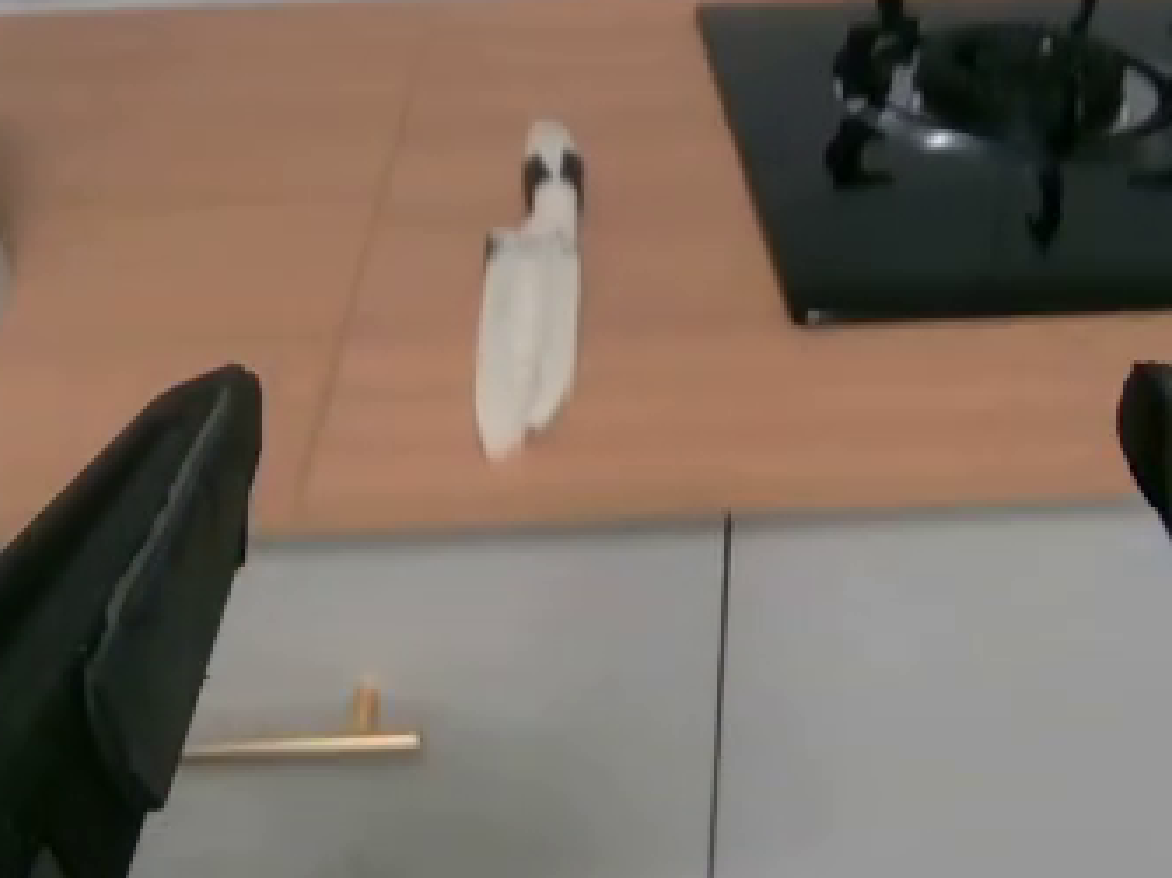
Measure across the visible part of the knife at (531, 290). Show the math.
Real size: about 4.1 cm
Endpoints: (486, 287), (580, 294)
Apparent size = sqrt((580 - 486)^2 + (294 - 287)^2) = 94 px
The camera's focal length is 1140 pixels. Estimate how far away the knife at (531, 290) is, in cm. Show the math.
Distance from the camera = focal length * real size / apparent size = 1140 * 4.1 / 94 = 49.7 cm
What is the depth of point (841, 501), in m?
0.409
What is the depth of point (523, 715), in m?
0.500
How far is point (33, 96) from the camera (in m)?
0.697
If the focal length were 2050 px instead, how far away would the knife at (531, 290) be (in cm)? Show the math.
Distance from the camera = focal length * real size / apparent size = 2050 * 4.1 / 94 = 89.4 cm
